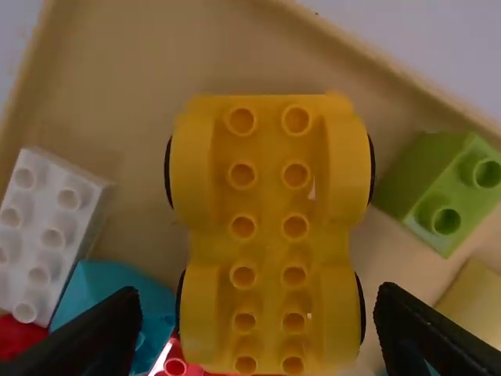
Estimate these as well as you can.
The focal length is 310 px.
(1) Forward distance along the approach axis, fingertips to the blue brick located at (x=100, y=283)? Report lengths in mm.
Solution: ~14 mm.
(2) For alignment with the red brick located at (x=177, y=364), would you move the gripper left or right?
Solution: Left.
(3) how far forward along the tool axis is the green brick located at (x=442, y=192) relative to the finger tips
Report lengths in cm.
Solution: ~1.3 cm.
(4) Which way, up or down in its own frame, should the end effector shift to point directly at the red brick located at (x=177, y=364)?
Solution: Down.
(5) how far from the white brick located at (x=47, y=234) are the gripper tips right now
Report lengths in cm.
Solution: ~8.1 cm.
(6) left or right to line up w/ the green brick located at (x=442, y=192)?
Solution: Right.
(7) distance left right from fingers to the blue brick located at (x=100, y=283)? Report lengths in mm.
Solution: 57 mm left.
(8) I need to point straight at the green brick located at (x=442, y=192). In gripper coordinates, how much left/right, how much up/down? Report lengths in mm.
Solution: 56 mm right and 31 mm up.
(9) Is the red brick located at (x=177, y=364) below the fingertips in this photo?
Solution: Yes.
